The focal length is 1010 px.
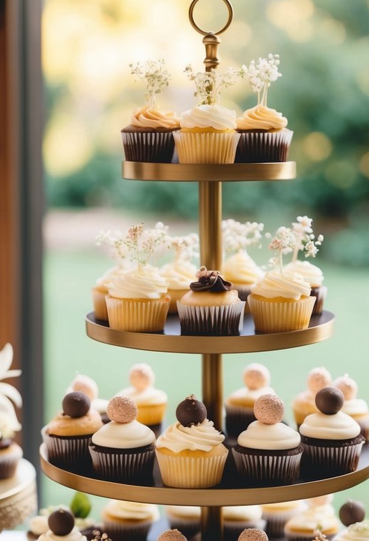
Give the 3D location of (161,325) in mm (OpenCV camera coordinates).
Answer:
(-53, 126, 2298)

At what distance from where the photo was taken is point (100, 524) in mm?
2672

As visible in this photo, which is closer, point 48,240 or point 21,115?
point 21,115

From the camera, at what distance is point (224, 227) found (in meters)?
2.53

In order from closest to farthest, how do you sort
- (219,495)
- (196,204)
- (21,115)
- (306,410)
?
(219,495) < (306,410) < (21,115) < (196,204)

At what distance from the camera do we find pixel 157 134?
230cm

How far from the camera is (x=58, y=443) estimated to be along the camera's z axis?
93.0 inches

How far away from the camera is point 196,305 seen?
2.17m

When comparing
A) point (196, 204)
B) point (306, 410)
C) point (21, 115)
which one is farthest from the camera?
point (196, 204)

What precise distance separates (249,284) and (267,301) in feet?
0.90

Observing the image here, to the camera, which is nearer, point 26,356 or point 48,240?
point 26,356

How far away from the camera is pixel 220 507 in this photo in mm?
2480

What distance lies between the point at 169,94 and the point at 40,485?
235cm

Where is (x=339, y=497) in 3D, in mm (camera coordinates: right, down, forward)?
(986, 1444, 6312)

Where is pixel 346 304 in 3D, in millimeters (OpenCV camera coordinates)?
(980, 202, 6047)

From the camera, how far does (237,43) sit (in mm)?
5575

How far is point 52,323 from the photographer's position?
650 centimetres

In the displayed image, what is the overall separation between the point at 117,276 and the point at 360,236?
387 cm

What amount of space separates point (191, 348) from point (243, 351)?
12 cm

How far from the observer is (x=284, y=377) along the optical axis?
20.5ft

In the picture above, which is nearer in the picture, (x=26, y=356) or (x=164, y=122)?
(x=164, y=122)

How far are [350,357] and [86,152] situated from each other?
80.9 inches

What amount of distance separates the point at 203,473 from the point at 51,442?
1.37 feet
